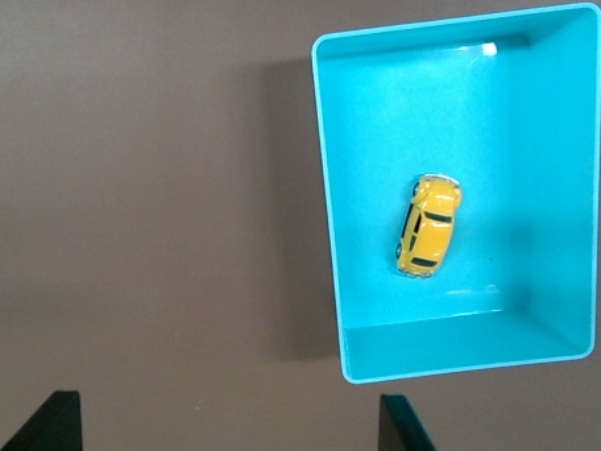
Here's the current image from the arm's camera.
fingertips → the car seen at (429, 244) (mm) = 406
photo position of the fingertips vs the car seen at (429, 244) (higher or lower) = lower
